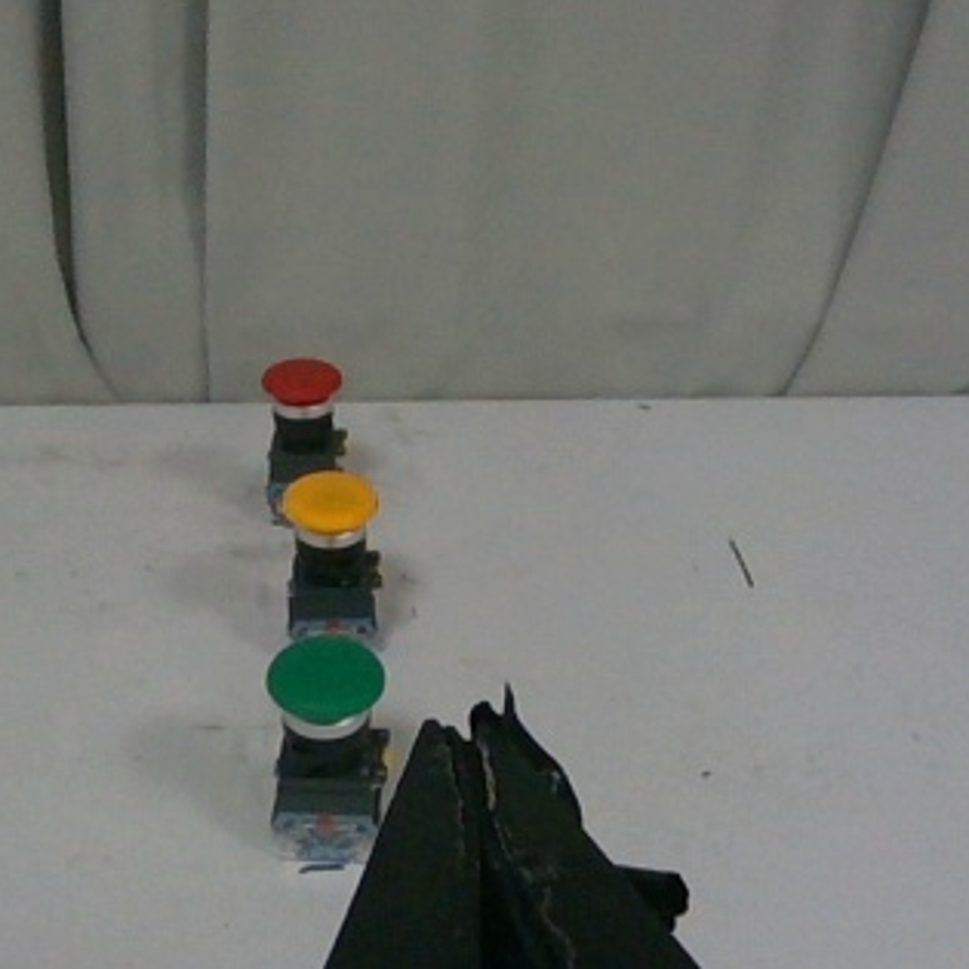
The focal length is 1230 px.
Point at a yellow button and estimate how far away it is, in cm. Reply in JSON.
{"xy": [327, 502], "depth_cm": 47.8}
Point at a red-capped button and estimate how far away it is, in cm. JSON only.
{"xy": [299, 379], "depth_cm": 57.1}
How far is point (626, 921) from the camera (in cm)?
7.6
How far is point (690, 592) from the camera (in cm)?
54.6
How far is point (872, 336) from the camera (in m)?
0.665
